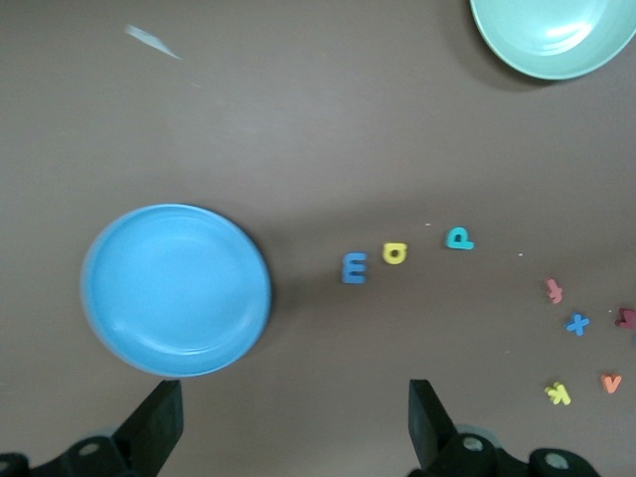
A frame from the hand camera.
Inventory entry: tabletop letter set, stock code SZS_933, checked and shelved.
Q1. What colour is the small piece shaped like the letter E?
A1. Blue

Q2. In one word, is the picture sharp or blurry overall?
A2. Sharp

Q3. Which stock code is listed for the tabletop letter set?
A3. SZS_933

Q4. Distance between the pale green plate at (x=557, y=35) and the blue plate at (x=176, y=290) please
Report lengths in inches. A rough figure will do.
A4. 20 inches

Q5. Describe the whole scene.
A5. A grey-brown surface is seen from above, with a round blue plate on the left and part of a mint green dish at the top right. Small colourful letter-shaped pieces are scattered across the middle and right. Two black gripper fingers reach in from the bottom edge.

